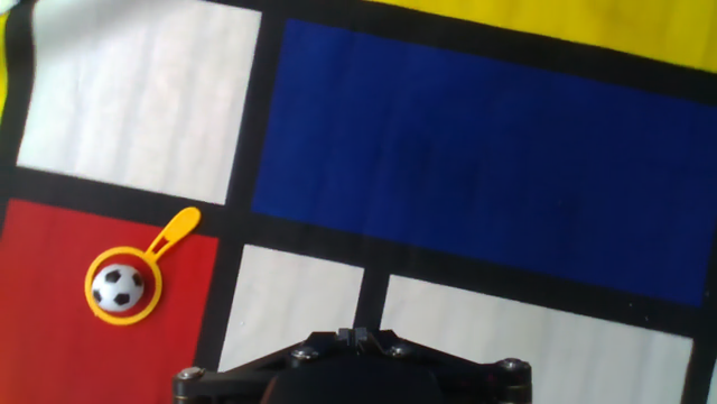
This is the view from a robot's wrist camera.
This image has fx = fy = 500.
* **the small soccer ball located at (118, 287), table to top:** 3.0 centimetres
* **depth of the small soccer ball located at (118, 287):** 37.1 centimetres
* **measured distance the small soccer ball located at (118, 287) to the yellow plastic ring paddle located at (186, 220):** 6.8 centimetres
